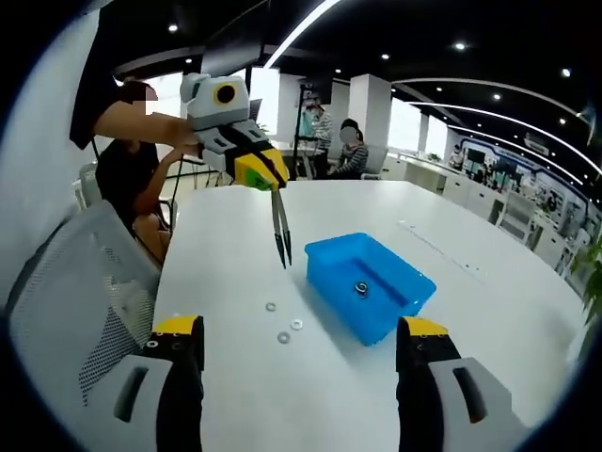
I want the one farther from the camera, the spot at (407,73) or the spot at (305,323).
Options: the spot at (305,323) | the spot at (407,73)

the spot at (407,73)

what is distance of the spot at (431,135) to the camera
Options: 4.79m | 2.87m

4.79m

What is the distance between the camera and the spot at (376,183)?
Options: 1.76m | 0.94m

0.94m

